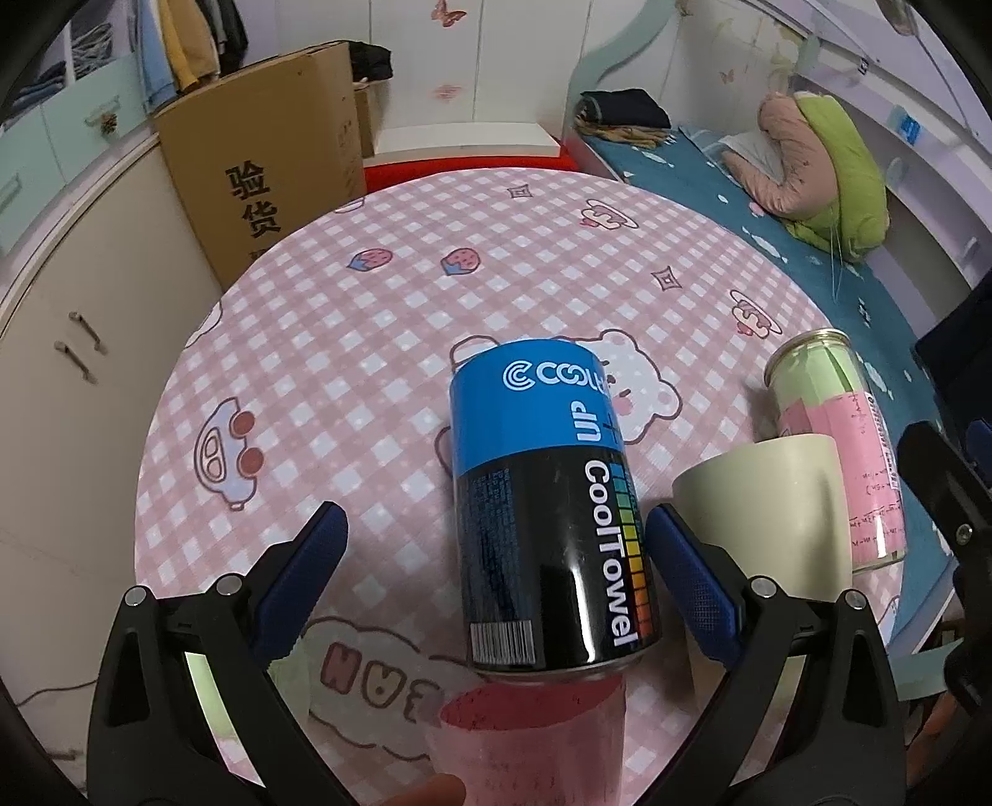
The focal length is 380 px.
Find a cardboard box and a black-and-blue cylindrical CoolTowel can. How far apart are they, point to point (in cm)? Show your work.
Cardboard box: pixel (263, 149), depth ≈ 59.6 cm
Black-and-blue cylindrical CoolTowel can: pixel (556, 569), depth ≈ 9.4 cm
Difference in the image plane ≈ 80.7 cm
Depth difference = 59.6 − 9.4 = 50.2 cm
Total distance = √(difference in the image plane² + depth difference²) = √(80.7² + 50.2²) = 95.0 cm
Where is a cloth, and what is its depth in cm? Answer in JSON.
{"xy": [628, 107], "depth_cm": 101.9}
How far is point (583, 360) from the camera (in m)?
0.13
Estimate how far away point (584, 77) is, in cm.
107.2
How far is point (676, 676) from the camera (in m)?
0.12
